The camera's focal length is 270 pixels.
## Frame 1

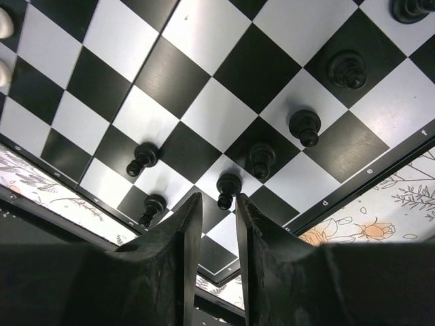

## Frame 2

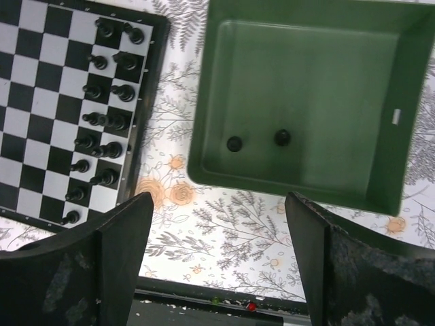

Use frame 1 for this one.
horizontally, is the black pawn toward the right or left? right
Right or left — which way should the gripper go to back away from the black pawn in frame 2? right
